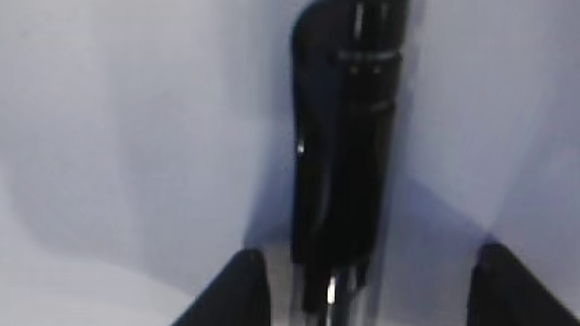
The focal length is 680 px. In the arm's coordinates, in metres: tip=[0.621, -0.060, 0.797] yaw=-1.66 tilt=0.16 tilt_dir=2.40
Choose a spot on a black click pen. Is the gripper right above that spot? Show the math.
Black click pen: at (349, 32)
Where the gripper would land: (365, 269)
Error right in the picture ~ -0.002 m
Error up in the picture ~ 0.049 m
Picture right, in the arm's axes = (cos(yaw), sin(yaw)) = (cos(-1.66), sin(-1.66)) = (-0.089, -0.996)
Picture up, in the arm's axes = (-sin(yaw), cos(yaw)) = (0.996, -0.089)
Move = error right * picture right + error up * picture up = -0.002 * (-0.089, -0.996) + 0.049 * (0.996, -0.089) = (0.049, -0.002) m
Target = tip + move = (0.621, -0.060) + (0.049, -0.002) = (0.670, -0.062) m
Distance to move = sqrt(0.049**2 + (-0.002)**2) = 0.049 m
Lined up (within 0.02 m)? 0.049 >= 0.02, so no
